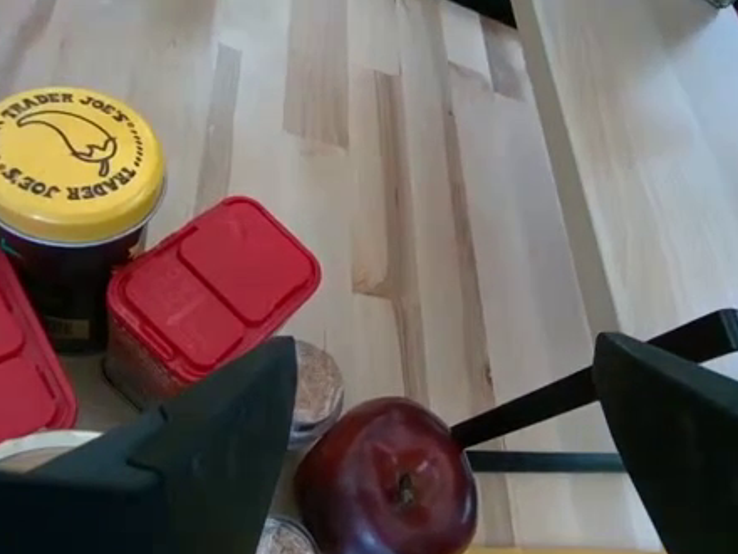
1. From pixel (187, 343), how far is the shelf near (661, 153) (mm)?
197
2. From the yellow-lidded jar near (66, 158), how far is the red apple near (381, 482) (mm)?
141
3. From pixel (737, 460), how far is the red-lidded jar near (215, 291) (mm)?
153
4. From pixel (415, 20), how far is pixel (280, 9) (mm)?
118
5. From pixel (613, 86), how far is pixel (94, 329) (mm)?
234
6. What's the camera depth reading for the shelf near (661, 153) (mm)?
218
